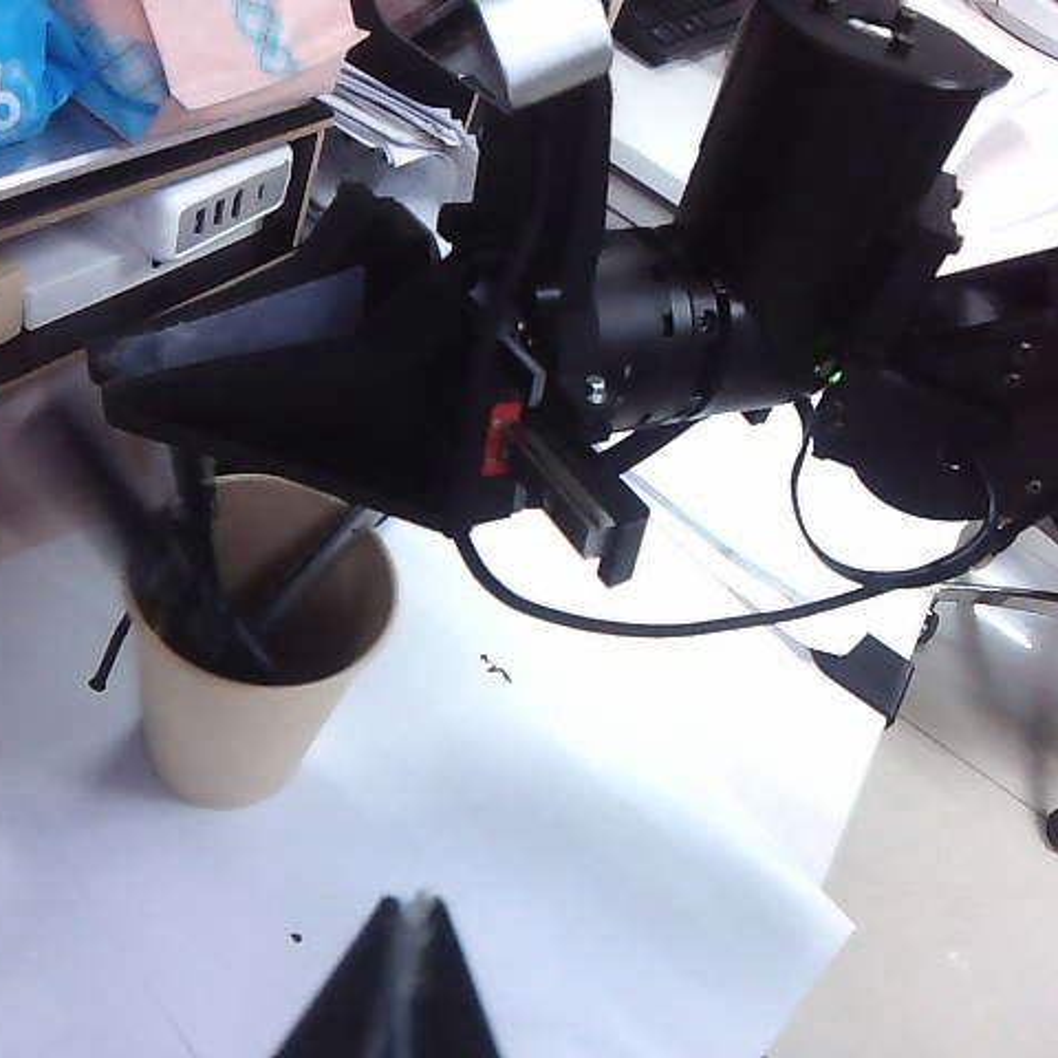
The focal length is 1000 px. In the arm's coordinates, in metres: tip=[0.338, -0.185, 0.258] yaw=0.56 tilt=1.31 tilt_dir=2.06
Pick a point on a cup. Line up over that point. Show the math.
Cup: at (223, 739)
Going straight down, the gripper lands: below the image
Offset right in the image ~ -0.028 m
Offset up in the image ~ 0.120 m
Image right, in the arm's axes = (cos(yaw), sin(yaw)) = (cos(0.56), sin(0.56)) = (0.847, 0.531)
Image up, in the arm's axes = (-sin(yaw), cos(yaw)) = (-0.531, 0.847)
Move = offset right * image right + offset up * image up = -0.028 * (0.847, 0.531) + 0.120 * (-0.531, 0.847) = (-0.087, 0.087) m
Target = tip + move = (0.338, -0.185) + (-0.087, 0.087) = (0.251, -0.098) m
Length of the move = sqrt((-0.087)**2 + 0.087**2) = 0.123 m
Lined up before the move (within 0.02 m)? 0.123 >= 0.02, so no
